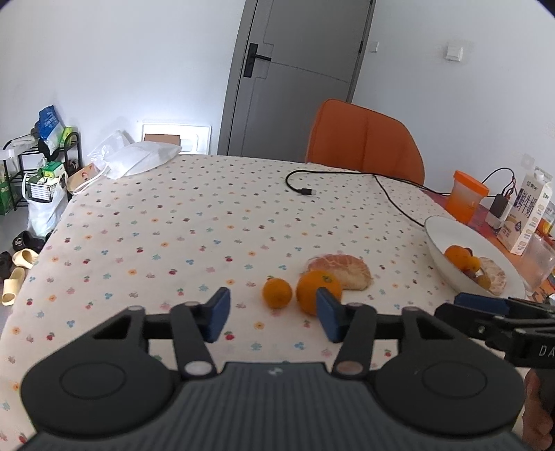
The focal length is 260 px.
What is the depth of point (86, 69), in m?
1.07
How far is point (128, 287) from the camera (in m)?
0.19
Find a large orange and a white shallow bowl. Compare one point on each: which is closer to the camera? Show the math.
Large orange: pixel (311, 281), depth ≈ 20.4 cm
White shallow bowl: pixel (446, 232), depth ≈ 36.7 cm
Comparison: 20.4 < 36.7
Closer: large orange
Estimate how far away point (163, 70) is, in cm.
127.1
